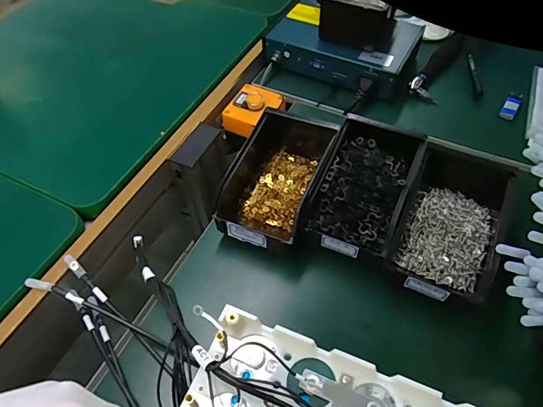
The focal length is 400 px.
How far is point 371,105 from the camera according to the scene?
646 millimetres

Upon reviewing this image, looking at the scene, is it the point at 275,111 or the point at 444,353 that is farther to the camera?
the point at 275,111

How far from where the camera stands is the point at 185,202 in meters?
0.62

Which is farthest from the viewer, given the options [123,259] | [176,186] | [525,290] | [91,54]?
[91,54]

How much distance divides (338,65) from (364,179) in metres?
0.27

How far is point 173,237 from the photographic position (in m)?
0.74

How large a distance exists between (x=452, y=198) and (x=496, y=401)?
0.738 feet

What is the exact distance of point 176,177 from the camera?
572 millimetres

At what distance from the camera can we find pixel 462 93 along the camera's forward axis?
658 mm

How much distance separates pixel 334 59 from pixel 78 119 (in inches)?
27.53

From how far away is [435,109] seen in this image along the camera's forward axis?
0.65 m

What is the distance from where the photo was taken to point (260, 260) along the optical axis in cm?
49.6

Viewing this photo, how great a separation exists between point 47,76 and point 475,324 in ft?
3.36

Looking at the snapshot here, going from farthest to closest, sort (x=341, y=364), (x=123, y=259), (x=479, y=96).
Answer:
(x=479, y=96)
(x=123, y=259)
(x=341, y=364)

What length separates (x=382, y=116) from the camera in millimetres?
641

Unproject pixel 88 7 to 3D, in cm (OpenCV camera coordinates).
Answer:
(-43.0, -46.1, 94.6)

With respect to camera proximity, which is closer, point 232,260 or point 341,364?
point 341,364

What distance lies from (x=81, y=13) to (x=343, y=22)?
0.66 m

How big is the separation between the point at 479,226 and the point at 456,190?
7.6cm

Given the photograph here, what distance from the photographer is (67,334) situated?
1.581ft

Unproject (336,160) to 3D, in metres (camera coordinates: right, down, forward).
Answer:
(0.079, -0.052, 0.496)

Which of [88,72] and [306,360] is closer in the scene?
[306,360]

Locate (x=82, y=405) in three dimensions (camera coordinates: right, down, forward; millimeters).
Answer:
(-91, 98, 192)
